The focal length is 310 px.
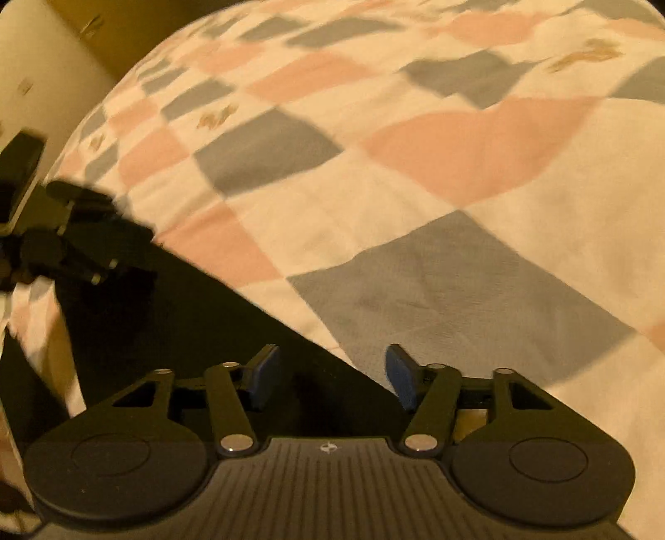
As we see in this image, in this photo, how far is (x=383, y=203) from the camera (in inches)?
8.30

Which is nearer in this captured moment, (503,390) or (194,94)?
(503,390)

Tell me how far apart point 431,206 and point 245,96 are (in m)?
0.320

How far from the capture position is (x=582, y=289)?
4.38 inches

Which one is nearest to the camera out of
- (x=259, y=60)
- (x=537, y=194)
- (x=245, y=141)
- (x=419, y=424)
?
(x=419, y=424)

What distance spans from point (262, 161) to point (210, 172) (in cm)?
7.5

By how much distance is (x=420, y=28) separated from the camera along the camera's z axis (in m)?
0.292

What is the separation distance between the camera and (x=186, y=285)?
242 millimetres

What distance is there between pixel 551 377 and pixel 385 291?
111 mm

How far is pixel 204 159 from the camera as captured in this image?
0.331 m

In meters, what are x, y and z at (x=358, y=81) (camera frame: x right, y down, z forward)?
(0.028, -0.218, 0.281)

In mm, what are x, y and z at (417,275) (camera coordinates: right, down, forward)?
(52, -5, 183)

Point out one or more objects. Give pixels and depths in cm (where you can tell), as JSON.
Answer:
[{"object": "pale wall", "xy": [38, 62]}, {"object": "garment", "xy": [200, 332], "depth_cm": 21.9}, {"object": "small pale emblem", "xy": [328, 447], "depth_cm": 5.7}]

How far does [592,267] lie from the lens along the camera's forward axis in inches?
4.25

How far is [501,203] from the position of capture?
0.531 feet

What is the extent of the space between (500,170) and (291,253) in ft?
0.522

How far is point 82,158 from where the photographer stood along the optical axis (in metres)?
0.564

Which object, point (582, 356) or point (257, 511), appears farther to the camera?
point (582, 356)
